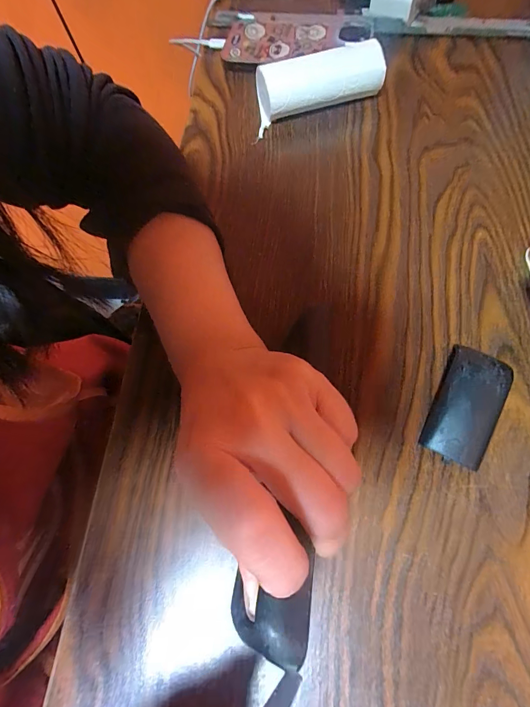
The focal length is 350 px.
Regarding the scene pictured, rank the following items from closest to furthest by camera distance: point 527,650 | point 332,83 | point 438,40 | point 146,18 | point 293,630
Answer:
point 293,630
point 527,650
point 332,83
point 438,40
point 146,18

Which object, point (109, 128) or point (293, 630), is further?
point (109, 128)

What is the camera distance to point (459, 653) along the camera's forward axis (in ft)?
0.539

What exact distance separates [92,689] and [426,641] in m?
0.160

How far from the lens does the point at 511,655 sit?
0.532 ft

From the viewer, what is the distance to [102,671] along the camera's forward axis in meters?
0.175

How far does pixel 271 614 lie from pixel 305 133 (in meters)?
0.328

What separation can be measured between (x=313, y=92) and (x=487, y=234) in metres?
0.184

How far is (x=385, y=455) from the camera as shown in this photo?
0.656 ft

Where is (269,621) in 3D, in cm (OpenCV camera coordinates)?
(0.2, 8.4, 11.2)

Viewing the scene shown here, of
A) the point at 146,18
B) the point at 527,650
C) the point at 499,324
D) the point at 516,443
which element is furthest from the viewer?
the point at 146,18

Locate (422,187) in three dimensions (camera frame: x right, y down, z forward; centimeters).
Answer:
(12.4, -13.1, 26.4)

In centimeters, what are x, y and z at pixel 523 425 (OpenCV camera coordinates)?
(15.0, 4.1, 19.7)

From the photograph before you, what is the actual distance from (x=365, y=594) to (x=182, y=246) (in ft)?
0.692

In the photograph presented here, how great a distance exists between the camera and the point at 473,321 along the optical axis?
0.729 ft

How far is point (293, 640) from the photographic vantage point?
0.113 meters

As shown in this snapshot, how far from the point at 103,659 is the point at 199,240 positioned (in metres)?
0.222

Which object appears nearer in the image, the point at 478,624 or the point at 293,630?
the point at 293,630

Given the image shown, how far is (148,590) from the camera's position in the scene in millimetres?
184

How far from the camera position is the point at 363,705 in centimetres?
16.1

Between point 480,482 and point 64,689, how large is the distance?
23.2 cm

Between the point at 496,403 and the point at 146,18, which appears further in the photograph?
the point at 146,18

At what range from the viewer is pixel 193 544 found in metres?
0.191
